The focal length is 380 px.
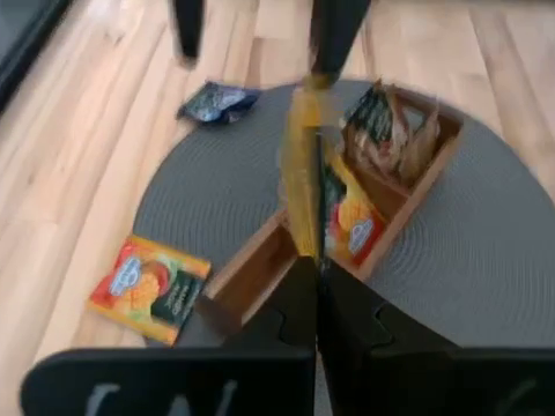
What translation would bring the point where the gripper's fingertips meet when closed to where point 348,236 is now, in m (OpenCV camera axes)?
(0.042, 0.001, 0.172)

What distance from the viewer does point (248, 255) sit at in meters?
0.254

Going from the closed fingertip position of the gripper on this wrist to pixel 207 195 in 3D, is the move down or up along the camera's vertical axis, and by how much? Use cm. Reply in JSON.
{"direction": "up", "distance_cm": 3.1}

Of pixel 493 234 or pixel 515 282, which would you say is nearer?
pixel 515 282

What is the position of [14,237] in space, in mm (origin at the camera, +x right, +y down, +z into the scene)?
(-224, 25, 318)

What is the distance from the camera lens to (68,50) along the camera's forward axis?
448mm

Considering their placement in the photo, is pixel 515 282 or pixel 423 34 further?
pixel 423 34

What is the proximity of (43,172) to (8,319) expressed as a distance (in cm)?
13.9

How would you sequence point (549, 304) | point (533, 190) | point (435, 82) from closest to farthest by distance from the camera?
point (549, 304) < point (533, 190) < point (435, 82)

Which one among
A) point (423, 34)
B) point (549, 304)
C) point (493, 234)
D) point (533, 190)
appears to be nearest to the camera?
point (549, 304)

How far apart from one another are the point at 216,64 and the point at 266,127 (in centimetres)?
11.7

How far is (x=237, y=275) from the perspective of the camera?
0.834ft

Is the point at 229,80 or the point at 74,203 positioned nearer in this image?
the point at 74,203

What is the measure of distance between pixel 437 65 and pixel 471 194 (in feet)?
0.602

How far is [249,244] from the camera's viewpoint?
25.9 cm

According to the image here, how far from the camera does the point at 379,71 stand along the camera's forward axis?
429 mm

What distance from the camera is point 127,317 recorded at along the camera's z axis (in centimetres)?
27.6

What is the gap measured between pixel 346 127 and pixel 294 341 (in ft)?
0.798

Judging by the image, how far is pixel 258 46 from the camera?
0.451 m

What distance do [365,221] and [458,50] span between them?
0.299 meters

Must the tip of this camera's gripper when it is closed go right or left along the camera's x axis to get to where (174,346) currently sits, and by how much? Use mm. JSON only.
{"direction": "left", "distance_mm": 87}

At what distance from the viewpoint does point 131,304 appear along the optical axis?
0.280 m

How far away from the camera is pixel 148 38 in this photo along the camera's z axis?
1.508ft

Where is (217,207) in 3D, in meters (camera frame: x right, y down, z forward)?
(-0.052, 0.000, 0.331)

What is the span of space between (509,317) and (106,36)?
20.45 inches

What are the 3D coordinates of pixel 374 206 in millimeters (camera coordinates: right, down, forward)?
(78, -1, 301)

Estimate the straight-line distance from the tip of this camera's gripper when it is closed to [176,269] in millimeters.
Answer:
210
